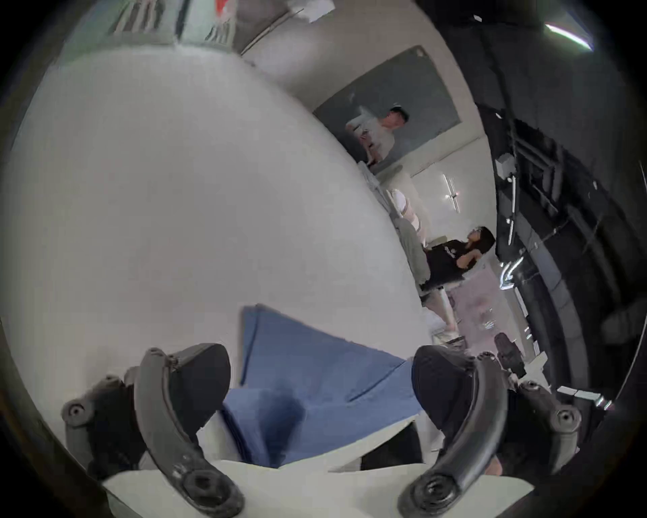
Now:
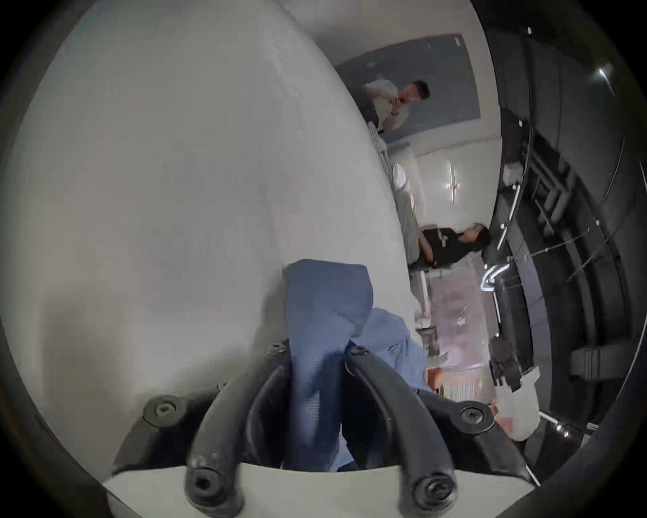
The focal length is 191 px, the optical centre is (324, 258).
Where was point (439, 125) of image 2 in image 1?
[425, 140]
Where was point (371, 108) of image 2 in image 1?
[358, 143]
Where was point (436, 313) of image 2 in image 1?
[464, 323]
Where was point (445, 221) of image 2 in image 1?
[453, 231]
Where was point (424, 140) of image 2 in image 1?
[414, 158]
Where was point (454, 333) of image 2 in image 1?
[485, 338]
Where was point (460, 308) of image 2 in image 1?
[486, 311]
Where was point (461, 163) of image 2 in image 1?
[455, 171]
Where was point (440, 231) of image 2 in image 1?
[446, 245]
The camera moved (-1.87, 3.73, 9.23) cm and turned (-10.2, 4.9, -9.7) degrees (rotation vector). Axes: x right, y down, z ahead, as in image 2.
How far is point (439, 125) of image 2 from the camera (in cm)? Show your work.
In image 1: (425, 140)
Lens distortion: too large to triangulate
Depth ≈ 214.8 cm
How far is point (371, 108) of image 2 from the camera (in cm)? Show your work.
In image 1: (358, 143)
Lens distortion: too large to triangulate
Depth ≈ 119.2 cm
